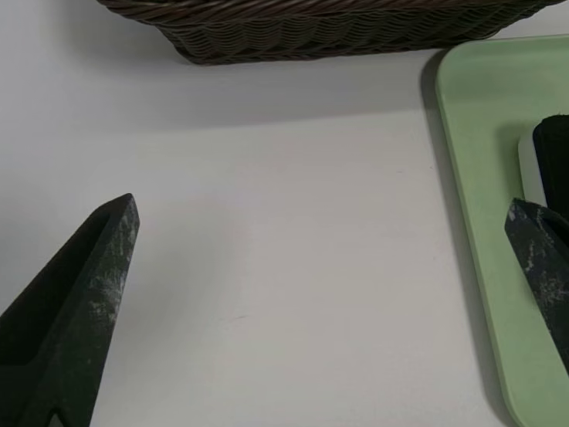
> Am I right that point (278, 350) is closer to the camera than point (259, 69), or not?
Yes.
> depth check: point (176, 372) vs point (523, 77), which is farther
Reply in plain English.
When point (176, 372) and point (523, 77) are compared by camera distance, the farther is point (523, 77).
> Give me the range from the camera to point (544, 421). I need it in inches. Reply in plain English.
Point (544, 421) is at a depth of 11 inches.
